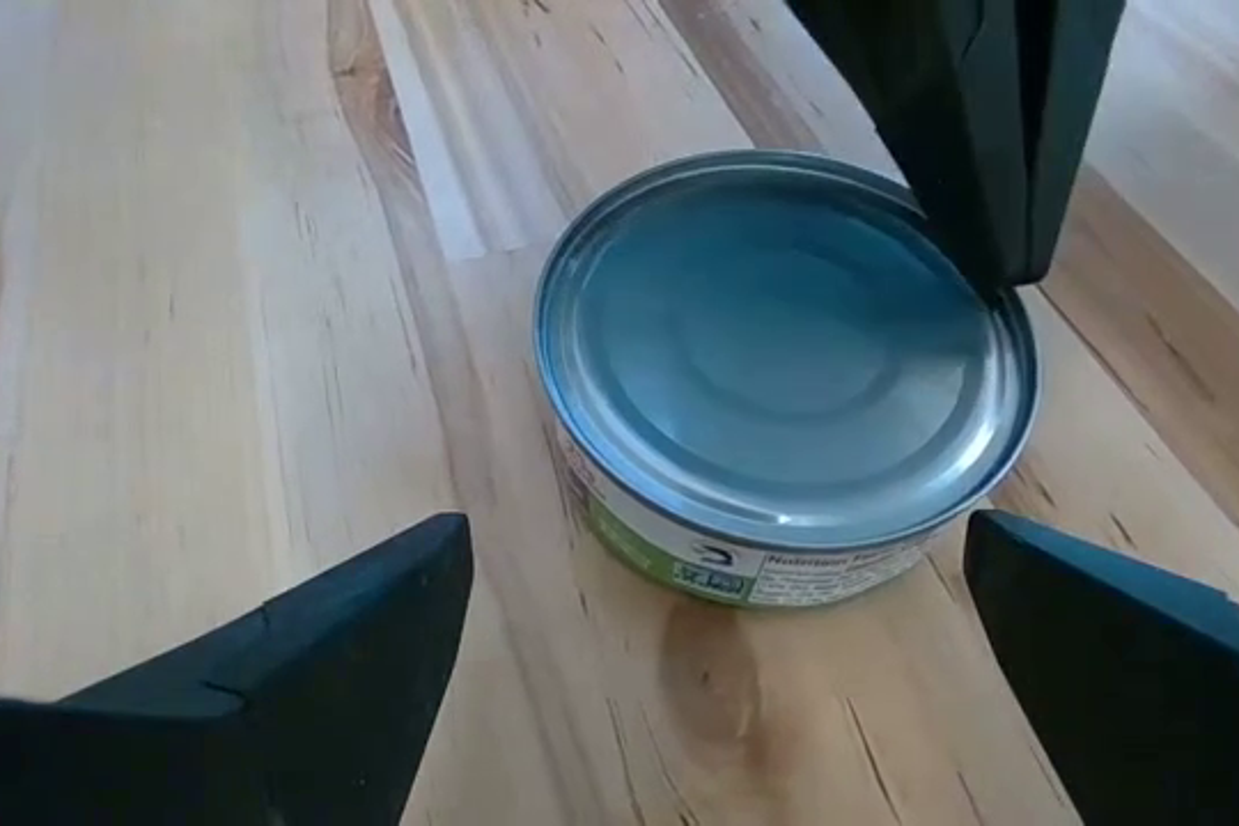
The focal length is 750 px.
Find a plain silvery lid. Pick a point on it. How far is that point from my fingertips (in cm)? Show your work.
Where the fingertips would meet: at (731, 539), depth ≈ 10.9 cm
Plain silvery lid: at (772, 322), depth ≈ 12.1 cm
Ahead = object depth - fingertip depth = 12.1 - 10.9 = 1.2 cm
Right of the fingertips ≈ 0.8 cm
Down from the fingertips ≈ -3.3 cm
Distance = √(ahead² + right² + down²) = √(1.2² + 0.8² + (-3.3)²) = 3.6 cm
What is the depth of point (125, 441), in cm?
14.4
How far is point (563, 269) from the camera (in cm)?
12.2
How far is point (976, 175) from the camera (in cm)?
11.7
